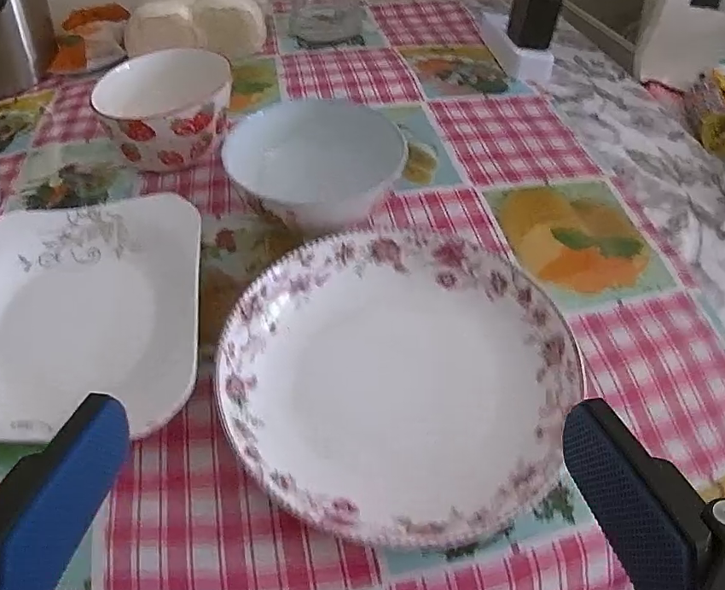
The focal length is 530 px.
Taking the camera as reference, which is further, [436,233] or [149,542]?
[436,233]

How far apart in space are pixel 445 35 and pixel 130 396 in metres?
0.523

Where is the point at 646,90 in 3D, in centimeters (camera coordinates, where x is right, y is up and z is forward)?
(33.4, 22.8, 51.0)

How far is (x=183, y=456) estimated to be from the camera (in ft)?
0.792

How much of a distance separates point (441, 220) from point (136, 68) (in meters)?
0.280

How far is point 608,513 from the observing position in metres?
0.086

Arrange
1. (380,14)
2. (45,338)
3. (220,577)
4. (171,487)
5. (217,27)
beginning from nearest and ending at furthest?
(220,577), (171,487), (45,338), (217,27), (380,14)

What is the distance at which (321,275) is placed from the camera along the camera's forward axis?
0.298 meters

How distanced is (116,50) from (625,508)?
59.1 centimetres

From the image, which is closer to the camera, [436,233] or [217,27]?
[436,233]

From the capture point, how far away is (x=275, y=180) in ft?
1.093

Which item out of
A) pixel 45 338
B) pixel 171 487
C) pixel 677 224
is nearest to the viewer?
pixel 171 487

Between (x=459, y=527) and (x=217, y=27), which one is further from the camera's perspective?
(x=217, y=27)

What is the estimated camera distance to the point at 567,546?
0.215 metres

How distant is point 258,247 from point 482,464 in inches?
7.55

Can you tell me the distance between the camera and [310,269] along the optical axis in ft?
0.965

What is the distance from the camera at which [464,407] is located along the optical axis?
261 millimetres

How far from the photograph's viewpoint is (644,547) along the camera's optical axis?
72 mm

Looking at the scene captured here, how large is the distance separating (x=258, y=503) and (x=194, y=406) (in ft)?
0.206

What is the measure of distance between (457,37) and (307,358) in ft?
1.520

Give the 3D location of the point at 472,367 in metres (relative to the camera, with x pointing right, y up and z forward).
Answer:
(0.059, -0.039, 0.276)

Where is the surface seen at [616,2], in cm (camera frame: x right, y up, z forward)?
(43.1, 47.3, 69.9)

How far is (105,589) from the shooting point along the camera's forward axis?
190mm
